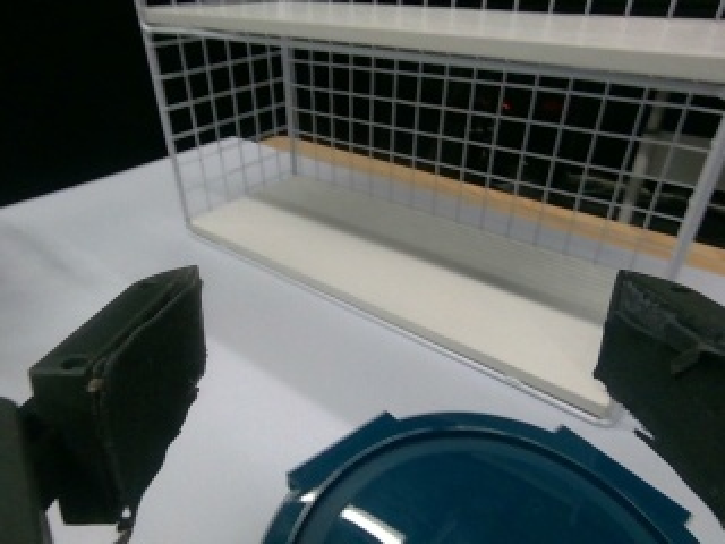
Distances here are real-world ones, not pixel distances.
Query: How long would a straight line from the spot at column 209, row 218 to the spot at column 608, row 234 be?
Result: 39.0 cm.
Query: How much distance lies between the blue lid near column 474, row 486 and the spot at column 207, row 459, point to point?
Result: 15.4 cm.
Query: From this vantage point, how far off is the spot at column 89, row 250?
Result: 46.0 cm.
